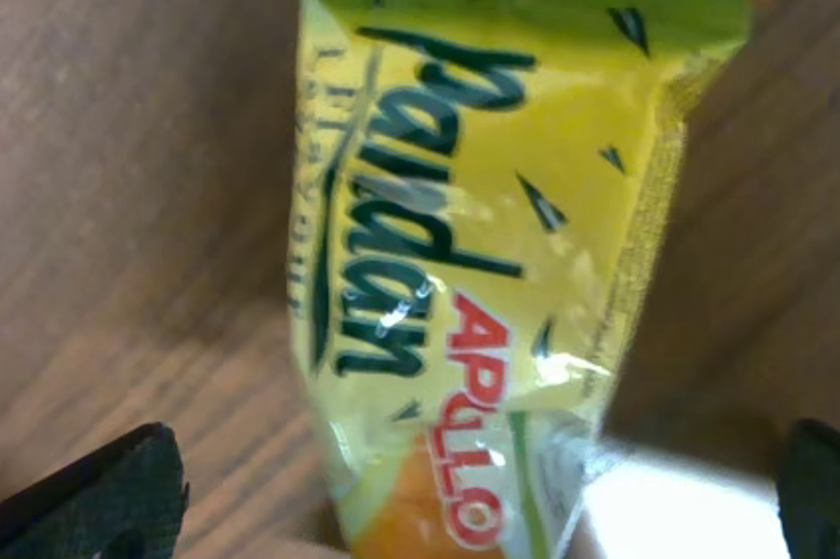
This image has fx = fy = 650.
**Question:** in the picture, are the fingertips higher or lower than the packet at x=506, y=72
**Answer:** lower

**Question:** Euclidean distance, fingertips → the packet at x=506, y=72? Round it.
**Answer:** around 6cm

